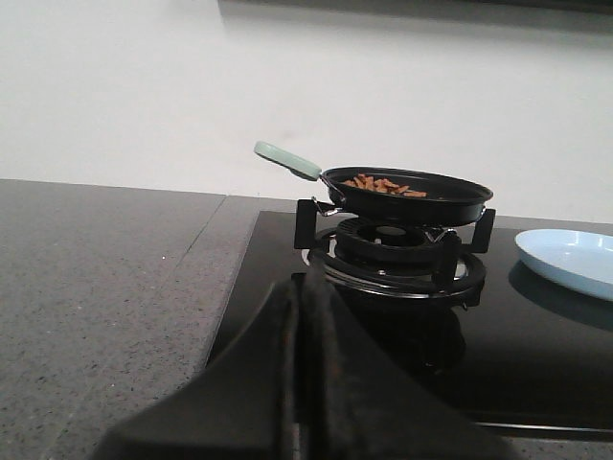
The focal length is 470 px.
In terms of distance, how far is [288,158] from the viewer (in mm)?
402

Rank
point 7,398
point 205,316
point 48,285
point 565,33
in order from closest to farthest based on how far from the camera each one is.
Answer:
point 7,398 < point 205,316 < point 48,285 < point 565,33

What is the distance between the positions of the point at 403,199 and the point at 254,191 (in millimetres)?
388

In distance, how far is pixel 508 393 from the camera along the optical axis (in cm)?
28.8

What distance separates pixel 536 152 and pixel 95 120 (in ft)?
2.21

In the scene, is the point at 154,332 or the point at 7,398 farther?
the point at 154,332

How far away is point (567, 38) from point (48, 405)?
2.489ft

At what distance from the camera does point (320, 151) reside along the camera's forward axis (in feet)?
2.39

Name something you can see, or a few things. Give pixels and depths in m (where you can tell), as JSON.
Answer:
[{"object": "meat", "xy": [385, 185], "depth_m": 0.502}, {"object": "black frying pan", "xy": [407, 195]}, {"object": "pale green handle", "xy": [288, 159], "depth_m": 0.402}]

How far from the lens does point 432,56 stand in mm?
690

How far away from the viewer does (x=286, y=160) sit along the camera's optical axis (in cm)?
40.1

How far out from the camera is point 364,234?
46.3 cm

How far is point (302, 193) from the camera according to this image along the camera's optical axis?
747 mm

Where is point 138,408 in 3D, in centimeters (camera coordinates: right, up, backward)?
(-9.1, -10.8, -25.5)

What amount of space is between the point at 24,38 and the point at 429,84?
23.14 inches

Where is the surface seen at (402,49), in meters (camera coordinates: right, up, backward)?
(0.139, 0.232, -0.686)

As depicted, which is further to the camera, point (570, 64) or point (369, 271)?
point (570, 64)

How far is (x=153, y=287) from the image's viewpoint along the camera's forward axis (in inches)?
15.77
